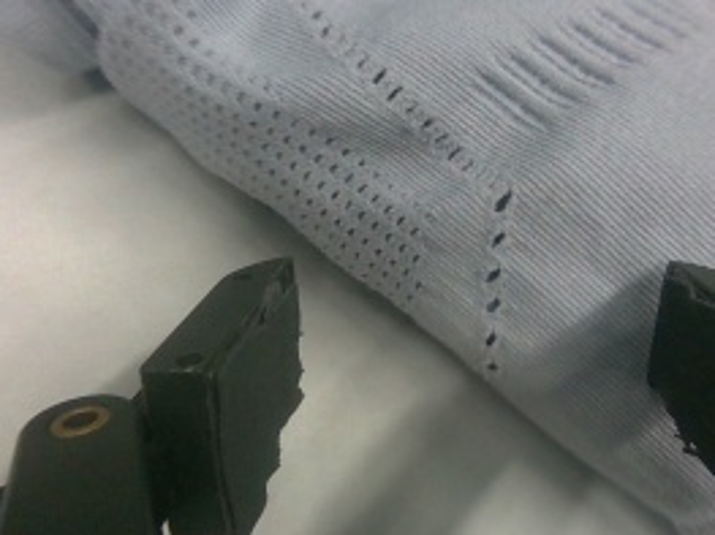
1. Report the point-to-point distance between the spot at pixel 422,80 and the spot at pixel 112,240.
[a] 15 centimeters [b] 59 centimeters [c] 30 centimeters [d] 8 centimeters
d
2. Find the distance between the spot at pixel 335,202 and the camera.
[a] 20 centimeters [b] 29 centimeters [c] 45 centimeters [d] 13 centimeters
d
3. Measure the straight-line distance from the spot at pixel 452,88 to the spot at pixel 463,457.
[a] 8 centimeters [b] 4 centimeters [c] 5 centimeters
a
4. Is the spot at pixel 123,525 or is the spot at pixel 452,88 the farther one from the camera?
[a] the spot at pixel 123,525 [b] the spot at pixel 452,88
b
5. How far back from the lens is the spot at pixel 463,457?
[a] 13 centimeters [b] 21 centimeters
a
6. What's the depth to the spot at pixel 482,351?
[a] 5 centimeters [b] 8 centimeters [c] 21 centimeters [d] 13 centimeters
d
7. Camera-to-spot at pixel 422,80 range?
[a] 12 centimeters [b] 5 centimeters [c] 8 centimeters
a
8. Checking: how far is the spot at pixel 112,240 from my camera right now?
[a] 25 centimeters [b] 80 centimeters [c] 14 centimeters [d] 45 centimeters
c
